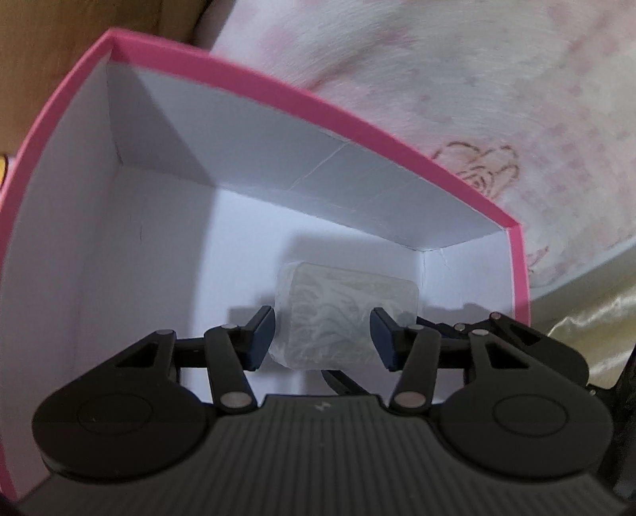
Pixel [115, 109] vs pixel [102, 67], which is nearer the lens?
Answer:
Pixel [102, 67]
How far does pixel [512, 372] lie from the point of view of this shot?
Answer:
2.4 inches
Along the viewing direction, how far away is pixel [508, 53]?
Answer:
4.2 inches
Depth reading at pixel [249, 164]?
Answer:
6.5 inches
